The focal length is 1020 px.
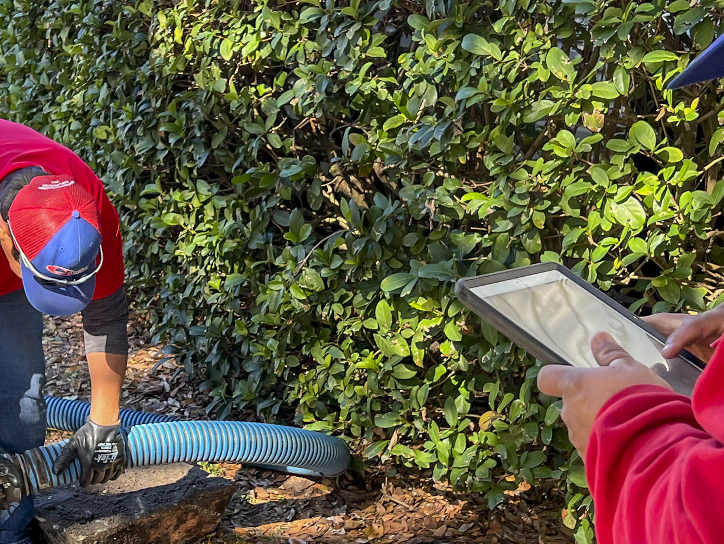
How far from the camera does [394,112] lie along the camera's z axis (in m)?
3.63

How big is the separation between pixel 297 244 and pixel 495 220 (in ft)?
3.31

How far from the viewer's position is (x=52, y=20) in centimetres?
533

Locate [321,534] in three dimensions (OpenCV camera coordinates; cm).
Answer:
(-16, 104, 403)

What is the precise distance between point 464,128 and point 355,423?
1285mm

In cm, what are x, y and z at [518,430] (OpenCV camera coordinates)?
(54, 54, 351)

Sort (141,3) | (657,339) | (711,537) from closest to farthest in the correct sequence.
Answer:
1. (711,537)
2. (657,339)
3. (141,3)

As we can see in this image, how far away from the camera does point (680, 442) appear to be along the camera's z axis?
0.99 meters

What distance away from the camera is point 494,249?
132 inches

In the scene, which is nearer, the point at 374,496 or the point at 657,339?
the point at 657,339

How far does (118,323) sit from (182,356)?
1825mm

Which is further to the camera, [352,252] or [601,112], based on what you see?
[352,252]

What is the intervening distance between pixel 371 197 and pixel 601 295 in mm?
2274

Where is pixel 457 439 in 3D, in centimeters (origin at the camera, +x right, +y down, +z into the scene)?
(34, 60, 366)

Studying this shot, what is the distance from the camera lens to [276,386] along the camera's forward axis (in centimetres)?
460

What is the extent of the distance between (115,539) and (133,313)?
250cm

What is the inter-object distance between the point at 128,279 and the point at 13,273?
6.33ft

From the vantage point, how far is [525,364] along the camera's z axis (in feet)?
11.6

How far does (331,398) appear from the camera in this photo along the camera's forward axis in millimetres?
4319

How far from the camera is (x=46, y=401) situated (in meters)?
4.05

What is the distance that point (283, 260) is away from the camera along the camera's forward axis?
4.07 m

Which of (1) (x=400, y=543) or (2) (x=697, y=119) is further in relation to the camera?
(1) (x=400, y=543)

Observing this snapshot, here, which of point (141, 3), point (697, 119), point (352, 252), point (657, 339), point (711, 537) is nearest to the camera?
point (711, 537)
